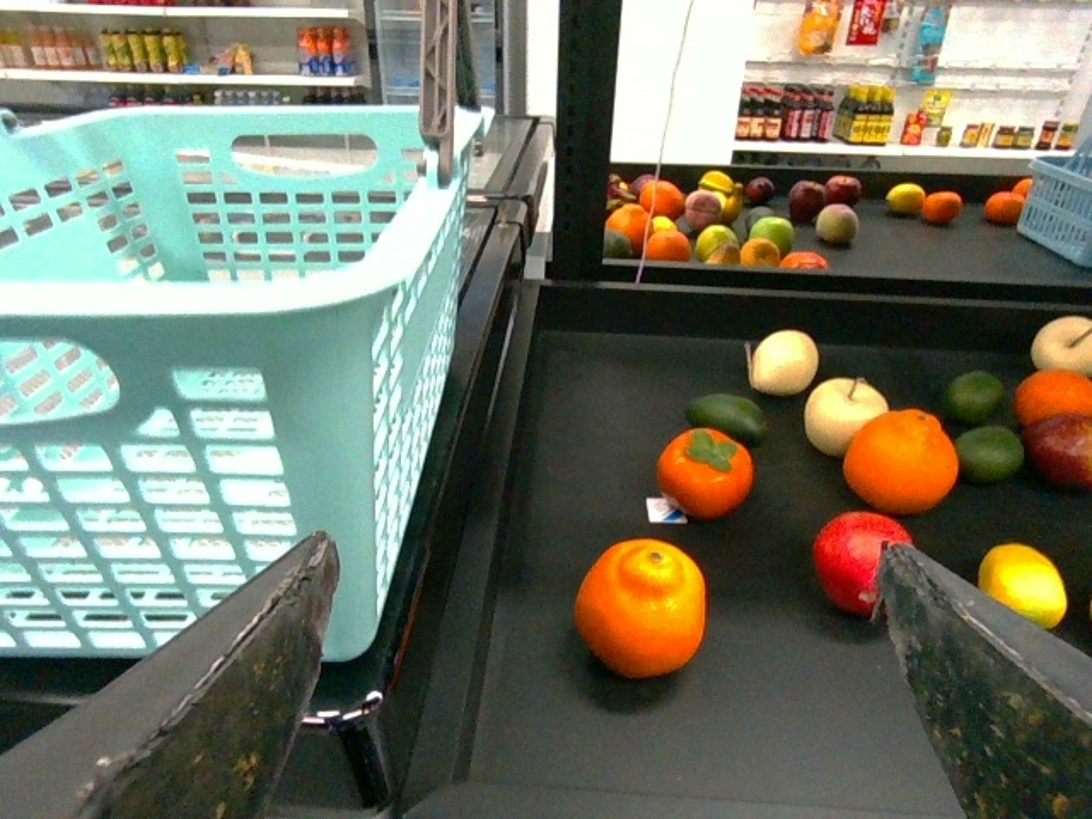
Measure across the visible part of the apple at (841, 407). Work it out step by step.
True span ≈ 9.1 cm
Endpoints: (809, 441), (866, 382)
Apparent span = √((866 - 809)² + (441 - 382)²) = 82 px
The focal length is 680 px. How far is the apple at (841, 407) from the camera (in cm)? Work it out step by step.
Depth = focal length · true span / apparent span = 680 · 9.1 / 82 = 75.5 cm
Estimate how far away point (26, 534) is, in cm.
23.2
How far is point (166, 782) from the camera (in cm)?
6.3
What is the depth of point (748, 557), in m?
0.610
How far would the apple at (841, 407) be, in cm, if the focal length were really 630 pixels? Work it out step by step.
Depth = focal length · true span / apparent span = 630 · 9.1 / 82 = 69.9 cm
